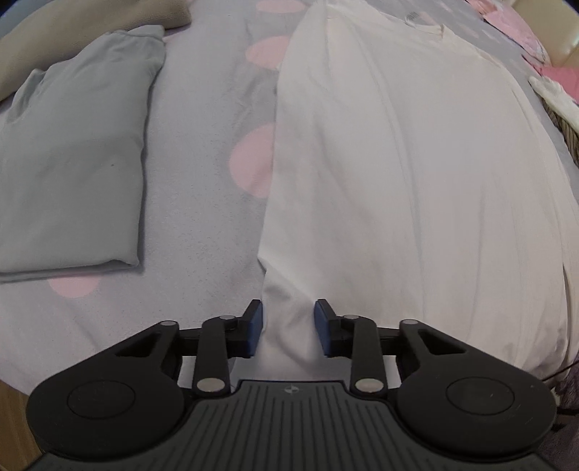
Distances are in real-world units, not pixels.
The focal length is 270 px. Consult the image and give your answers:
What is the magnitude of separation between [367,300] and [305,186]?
3.58 inches

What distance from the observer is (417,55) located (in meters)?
0.284

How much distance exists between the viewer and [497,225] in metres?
0.210

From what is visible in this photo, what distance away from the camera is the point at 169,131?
0.197 meters

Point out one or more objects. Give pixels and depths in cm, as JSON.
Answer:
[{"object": "cream shirt", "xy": [398, 181], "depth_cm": 20.3}, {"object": "folded grey garment", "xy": [72, 152], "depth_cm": 14.7}, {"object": "grey bed", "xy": [202, 203], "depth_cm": 18.2}]

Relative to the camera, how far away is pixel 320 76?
23.3 centimetres

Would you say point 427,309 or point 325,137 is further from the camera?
point 325,137

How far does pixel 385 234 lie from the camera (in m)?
0.188

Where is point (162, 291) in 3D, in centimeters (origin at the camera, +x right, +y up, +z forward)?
(-8.5, -3.2, 16.1)

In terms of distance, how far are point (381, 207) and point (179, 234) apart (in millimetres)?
145

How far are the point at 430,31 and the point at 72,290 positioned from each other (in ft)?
2.074

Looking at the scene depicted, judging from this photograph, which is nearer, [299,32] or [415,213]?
[415,213]

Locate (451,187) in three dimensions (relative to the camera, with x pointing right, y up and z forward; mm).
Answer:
(143, 51, 213)

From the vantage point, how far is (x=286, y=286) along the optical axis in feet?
0.556

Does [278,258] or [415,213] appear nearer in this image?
[278,258]

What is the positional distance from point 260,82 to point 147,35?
152mm

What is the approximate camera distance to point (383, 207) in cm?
19.4

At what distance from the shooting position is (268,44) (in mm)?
244
